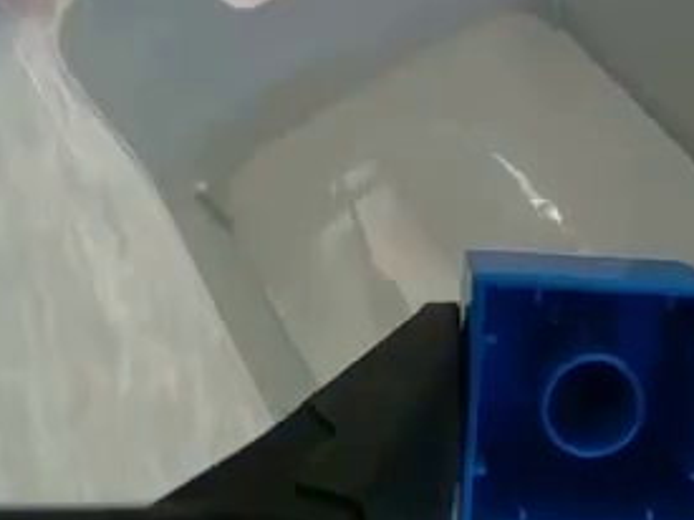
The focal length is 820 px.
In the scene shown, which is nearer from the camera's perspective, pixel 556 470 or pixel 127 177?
pixel 556 470

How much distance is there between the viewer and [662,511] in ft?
0.32

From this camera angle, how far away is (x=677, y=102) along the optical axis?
213mm

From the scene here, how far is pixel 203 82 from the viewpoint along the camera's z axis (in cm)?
23.7

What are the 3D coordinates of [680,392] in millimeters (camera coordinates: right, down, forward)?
(41, 16, 96)

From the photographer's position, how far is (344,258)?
0.24 m

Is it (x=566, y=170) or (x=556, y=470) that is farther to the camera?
(x=566, y=170)

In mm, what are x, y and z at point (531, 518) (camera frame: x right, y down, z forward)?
(23, 32, 100)

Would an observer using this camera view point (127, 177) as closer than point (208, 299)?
No

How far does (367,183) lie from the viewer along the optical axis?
9.84 inches

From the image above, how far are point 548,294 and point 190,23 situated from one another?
15.5cm

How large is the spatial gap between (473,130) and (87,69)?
4.23 inches

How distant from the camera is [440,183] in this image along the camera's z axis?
24.2cm

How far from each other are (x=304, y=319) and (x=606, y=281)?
5.83 inches

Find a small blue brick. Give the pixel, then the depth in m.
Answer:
[591, 395], 0.100 m

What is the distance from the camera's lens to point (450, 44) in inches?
10.19

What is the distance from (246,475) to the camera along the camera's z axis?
0.07 m

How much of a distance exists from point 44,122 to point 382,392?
256 mm
